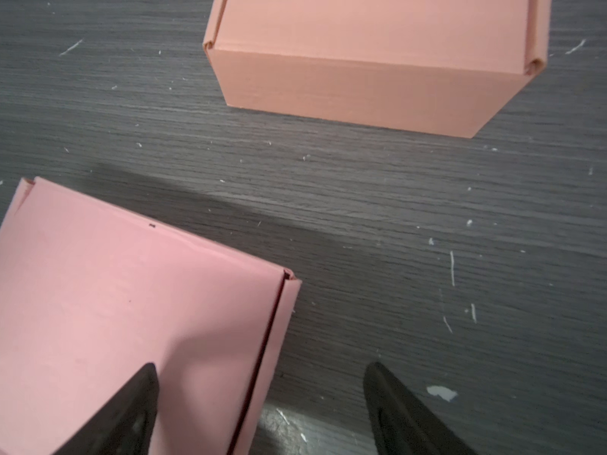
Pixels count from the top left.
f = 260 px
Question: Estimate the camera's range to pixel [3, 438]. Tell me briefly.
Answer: About 8.4 centimeters from the camera.

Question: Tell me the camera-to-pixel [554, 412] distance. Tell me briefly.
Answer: Looks like 13.4 centimeters.

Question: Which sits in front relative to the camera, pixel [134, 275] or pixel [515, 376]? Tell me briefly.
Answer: Pixel [134, 275] is closer.

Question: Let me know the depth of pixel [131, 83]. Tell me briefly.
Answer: About 17.4 centimeters.

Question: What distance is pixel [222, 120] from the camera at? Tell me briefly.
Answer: It's 16.6 centimeters away.

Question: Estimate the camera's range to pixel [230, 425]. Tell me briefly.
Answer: I'd say 8.9 centimeters.

